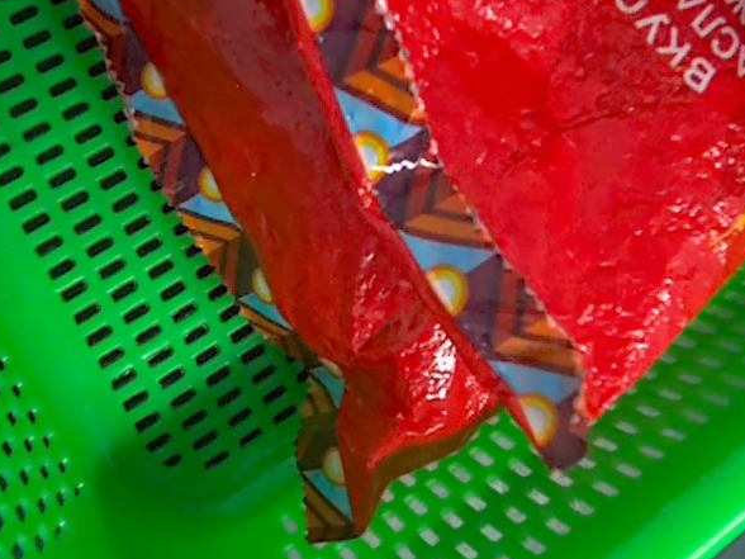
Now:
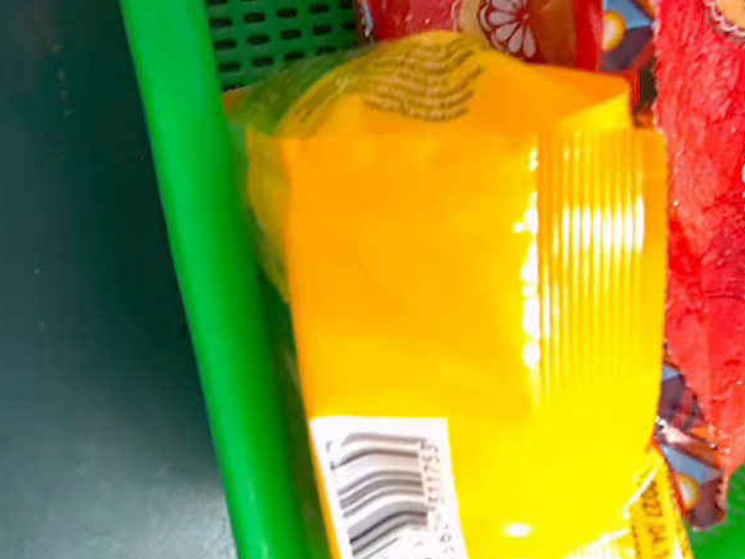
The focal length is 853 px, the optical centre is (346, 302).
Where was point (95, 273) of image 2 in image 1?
out of view
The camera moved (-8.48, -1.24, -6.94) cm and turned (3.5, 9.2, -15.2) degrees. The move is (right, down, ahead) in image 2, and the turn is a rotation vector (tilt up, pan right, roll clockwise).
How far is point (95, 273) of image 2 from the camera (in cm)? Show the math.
Match in image 1: out of view, so can't triangulate
Depth by eye ~ 26.3 cm
